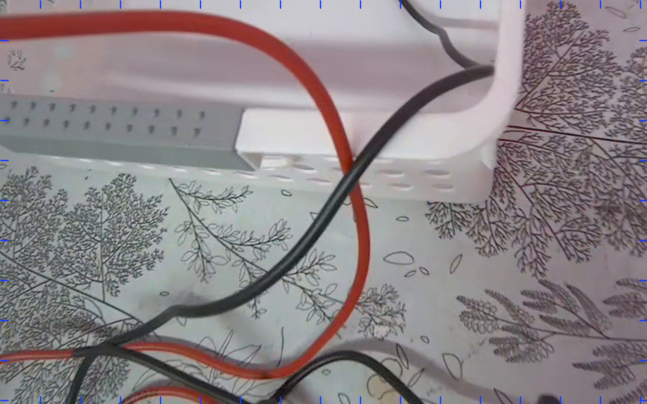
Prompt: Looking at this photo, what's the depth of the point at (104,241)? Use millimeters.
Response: 233

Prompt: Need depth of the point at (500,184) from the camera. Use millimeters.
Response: 182

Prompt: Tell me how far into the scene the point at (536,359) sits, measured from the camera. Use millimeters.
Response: 163

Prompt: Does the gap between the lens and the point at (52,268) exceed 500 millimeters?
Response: nope

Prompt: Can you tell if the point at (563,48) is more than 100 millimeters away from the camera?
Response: yep

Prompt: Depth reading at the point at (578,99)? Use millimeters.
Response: 180

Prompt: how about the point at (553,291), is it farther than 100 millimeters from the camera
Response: yep

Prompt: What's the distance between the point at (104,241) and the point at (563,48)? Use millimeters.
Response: 205

